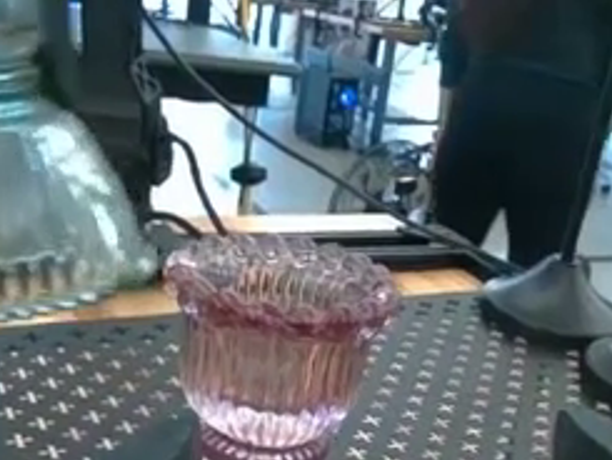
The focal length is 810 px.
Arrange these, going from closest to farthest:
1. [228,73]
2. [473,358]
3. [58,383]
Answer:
1. [58,383]
2. [473,358]
3. [228,73]

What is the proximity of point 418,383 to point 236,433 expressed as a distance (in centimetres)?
19.2

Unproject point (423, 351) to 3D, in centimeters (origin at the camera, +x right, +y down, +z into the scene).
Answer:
(5.0, 5.2, 34.0)

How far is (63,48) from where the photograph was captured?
239 mm

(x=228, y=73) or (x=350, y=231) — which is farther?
(x=228, y=73)

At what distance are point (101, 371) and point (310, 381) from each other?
6.90 inches

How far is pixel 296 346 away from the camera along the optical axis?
4.77 inches

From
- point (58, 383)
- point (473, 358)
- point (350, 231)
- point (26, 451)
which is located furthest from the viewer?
point (350, 231)

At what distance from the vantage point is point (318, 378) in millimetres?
125

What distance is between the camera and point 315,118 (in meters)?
5.516

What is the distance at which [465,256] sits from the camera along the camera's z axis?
87.5 cm

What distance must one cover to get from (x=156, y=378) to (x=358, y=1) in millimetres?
5393

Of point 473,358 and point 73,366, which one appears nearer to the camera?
point 73,366

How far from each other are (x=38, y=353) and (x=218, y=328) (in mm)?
185

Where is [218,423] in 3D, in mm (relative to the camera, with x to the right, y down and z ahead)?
(-15, 32, 132)

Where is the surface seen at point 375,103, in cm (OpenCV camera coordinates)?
(44.6, -79.1, 526.2)

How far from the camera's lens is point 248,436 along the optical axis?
0.131 metres

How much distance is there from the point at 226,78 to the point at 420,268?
479mm

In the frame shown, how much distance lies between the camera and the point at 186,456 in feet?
0.294

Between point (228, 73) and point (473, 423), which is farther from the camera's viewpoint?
point (228, 73)

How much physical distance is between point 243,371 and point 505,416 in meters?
0.199

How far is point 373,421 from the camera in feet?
0.926

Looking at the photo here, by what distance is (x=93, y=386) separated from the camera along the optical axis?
0.895 feet
